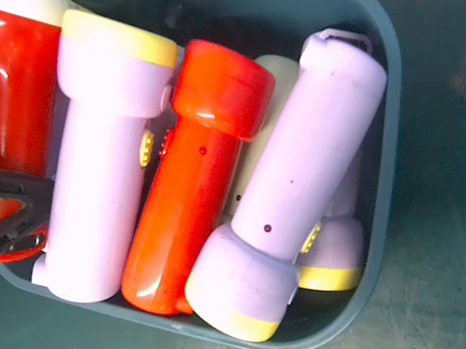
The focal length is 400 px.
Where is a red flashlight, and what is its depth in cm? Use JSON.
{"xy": [223, 93], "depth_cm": 18.0}
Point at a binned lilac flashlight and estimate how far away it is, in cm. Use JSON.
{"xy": [243, 279], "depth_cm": 16.4}
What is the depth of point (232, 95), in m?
0.181
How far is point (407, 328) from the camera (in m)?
0.222
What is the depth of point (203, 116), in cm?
18.2
